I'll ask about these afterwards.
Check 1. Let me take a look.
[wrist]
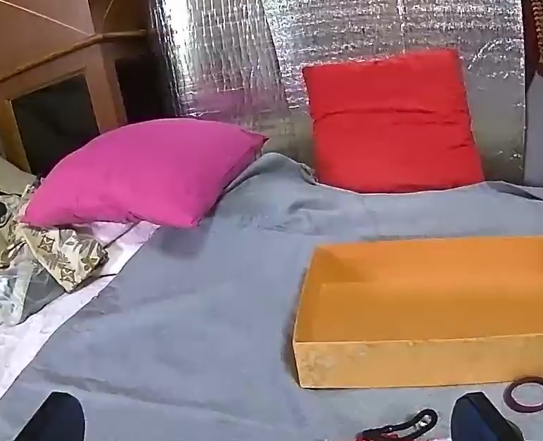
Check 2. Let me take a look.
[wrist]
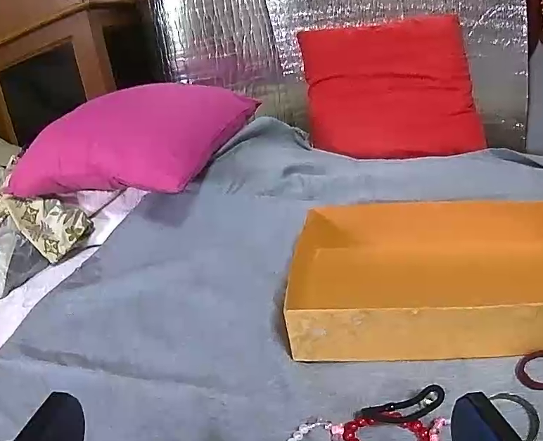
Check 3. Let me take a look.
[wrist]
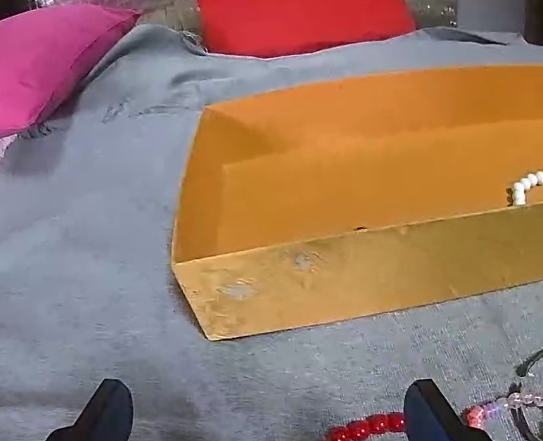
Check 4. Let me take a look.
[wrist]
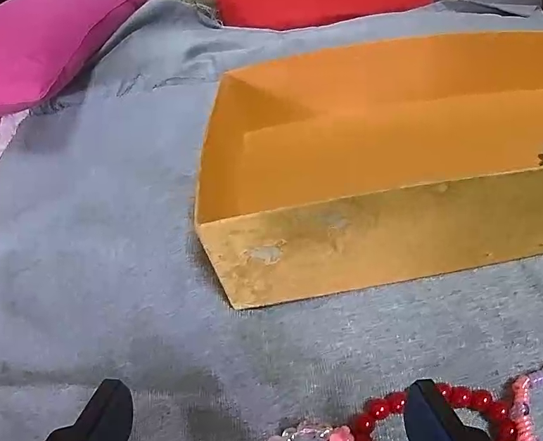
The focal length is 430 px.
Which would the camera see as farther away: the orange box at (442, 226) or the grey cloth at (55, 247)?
the grey cloth
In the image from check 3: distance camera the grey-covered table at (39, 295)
306 millimeters
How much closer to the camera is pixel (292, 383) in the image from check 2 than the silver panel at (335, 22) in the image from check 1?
684 millimeters
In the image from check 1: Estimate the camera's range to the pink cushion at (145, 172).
689 millimeters
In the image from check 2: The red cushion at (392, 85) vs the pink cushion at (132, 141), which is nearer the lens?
the pink cushion
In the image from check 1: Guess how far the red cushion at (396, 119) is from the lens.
995 millimeters
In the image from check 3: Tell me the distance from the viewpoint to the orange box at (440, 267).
210 millimeters
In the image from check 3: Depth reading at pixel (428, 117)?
369 millimeters
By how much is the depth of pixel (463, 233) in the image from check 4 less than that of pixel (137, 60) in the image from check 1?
922 millimeters
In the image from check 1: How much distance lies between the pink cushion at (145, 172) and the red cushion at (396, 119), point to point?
615 millimeters
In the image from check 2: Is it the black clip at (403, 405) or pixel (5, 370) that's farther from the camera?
pixel (5, 370)
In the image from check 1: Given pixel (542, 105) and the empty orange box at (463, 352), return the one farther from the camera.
pixel (542, 105)
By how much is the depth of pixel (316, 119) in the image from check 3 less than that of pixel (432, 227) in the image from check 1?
335 millimeters
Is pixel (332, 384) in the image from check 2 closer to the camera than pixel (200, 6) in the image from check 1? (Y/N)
Y
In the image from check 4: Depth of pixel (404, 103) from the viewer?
359 millimeters
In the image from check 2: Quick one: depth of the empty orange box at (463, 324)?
333 millimeters
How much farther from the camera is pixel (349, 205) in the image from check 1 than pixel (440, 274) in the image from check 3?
614 millimeters
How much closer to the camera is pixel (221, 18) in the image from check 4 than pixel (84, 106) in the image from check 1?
282 millimeters
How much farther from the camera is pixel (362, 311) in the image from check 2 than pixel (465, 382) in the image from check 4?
182 millimeters
